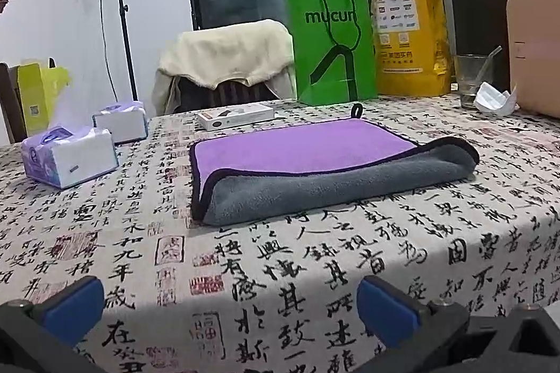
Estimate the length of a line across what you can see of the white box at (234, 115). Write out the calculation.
True size ≈ 14.5 cm
Opposite edges: (197, 121), (273, 110)
Size in the image = √((273 - 197)² + (121 - 110)²) = 77 px
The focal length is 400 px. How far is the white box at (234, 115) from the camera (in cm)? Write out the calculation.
Distance = focal length · true size / size in the image = 400 · 14.5 / 77 = 75.3 cm
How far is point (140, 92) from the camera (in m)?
2.000
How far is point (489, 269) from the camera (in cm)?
26.1
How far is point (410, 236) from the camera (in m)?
0.273
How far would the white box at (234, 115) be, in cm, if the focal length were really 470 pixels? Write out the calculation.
Distance = focal length · true size / size in the image = 470 · 14.5 / 77 = 88.5 cm
